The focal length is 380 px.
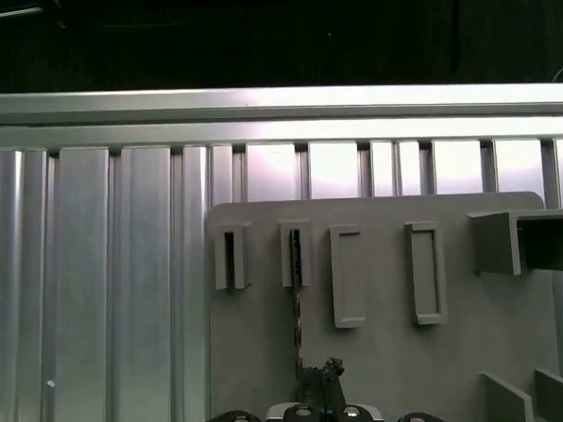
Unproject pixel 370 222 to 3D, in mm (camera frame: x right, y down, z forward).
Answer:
(54, 7, 225)

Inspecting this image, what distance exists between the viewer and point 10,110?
0.235 metres

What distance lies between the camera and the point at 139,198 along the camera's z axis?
234mm

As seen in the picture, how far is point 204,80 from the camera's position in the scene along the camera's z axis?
1.028 meters

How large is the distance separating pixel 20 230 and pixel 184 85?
2.893 ft

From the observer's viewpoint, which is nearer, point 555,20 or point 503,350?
point 503,350

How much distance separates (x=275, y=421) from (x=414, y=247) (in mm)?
136

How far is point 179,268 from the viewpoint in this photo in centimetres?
23.0

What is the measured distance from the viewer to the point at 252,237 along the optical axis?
0.741 ft

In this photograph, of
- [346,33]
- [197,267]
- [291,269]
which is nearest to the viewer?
[291,269]

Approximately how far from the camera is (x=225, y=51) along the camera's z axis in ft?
3.400

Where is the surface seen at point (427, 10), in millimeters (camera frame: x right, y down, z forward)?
(411, -564, 1048)

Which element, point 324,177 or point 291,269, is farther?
point 324,177

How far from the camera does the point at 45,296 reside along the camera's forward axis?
0.229 meters

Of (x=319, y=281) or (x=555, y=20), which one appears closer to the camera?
(x=319, y=281)

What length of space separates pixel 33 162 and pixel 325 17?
3.269 feet

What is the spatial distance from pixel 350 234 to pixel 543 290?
0.408 feet

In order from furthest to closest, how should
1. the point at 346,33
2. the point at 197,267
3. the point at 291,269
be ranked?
the point at 346,33, the point at 197,267, the point at 291,269

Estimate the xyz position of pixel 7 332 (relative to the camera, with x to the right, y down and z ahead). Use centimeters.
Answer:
(-16.7, 7.4, 22.8)

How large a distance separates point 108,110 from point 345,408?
21.5 centimetres

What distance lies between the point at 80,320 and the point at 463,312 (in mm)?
232

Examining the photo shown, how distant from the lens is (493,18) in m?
1.050

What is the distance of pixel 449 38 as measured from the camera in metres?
1.040
